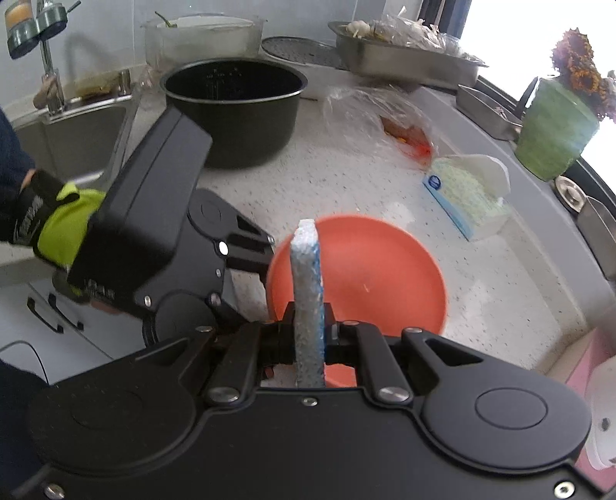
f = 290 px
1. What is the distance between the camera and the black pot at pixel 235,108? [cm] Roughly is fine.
Approximately 29 cm.
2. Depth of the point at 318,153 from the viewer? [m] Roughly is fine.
The camera is 0.43 m from the point at 318,153.
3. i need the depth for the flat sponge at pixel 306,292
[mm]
The flat sponge at pixel 306,292 sits about 92 mm away.
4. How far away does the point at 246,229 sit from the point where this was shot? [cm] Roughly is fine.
21 cm.
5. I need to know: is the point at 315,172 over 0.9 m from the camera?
No
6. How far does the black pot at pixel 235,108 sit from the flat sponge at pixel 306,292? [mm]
It comes to 273 mm.
